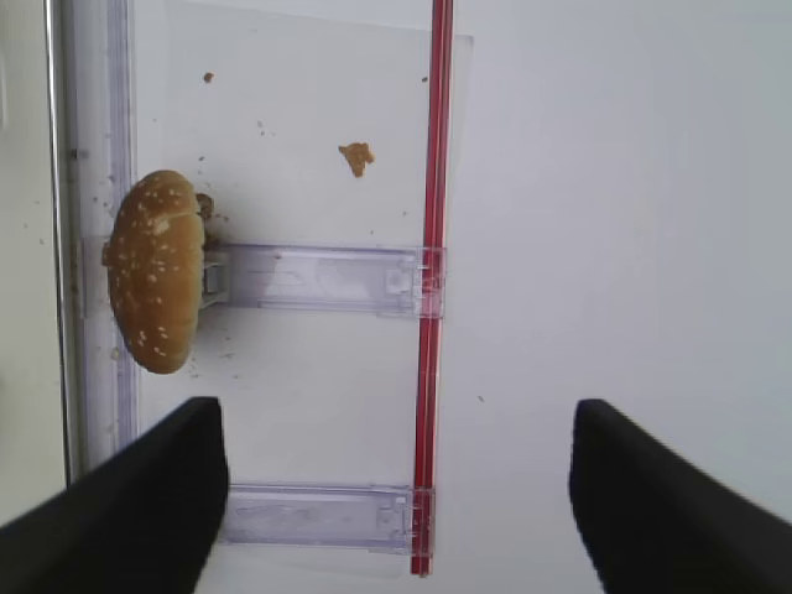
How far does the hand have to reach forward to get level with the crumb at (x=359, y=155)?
~21.7 cm
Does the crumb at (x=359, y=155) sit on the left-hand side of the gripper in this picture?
yes
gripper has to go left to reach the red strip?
no
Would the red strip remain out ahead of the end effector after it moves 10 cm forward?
yes
